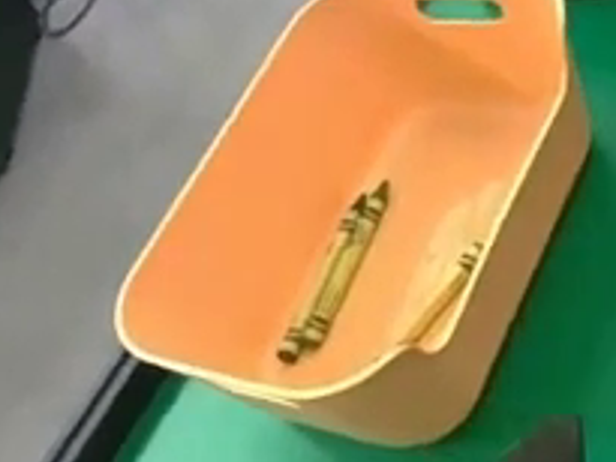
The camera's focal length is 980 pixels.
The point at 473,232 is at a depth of 44.3 cm.
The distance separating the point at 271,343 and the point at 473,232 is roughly 10.6 cm.
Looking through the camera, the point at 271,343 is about 46.6 cm away.
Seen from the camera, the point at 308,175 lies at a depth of 48.3 cm.
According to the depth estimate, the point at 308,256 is 48.3 cm from the camera.
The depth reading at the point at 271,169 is 46.9 cm.
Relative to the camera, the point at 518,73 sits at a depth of 45.2 cm.
